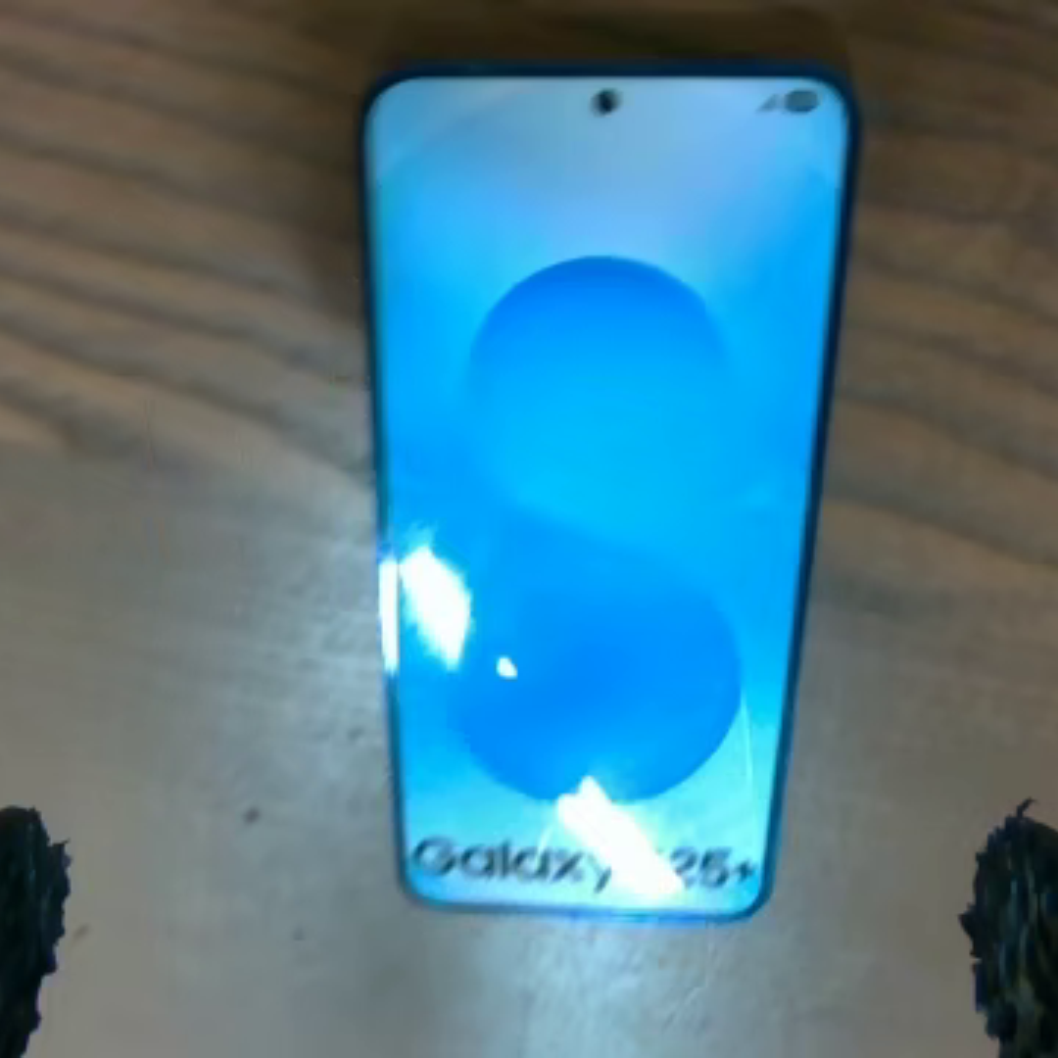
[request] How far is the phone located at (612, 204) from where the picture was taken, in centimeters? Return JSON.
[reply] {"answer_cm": 14.7}
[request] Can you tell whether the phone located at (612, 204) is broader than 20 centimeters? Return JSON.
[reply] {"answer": false}
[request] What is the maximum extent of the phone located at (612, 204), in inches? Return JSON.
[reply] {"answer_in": 6.1}
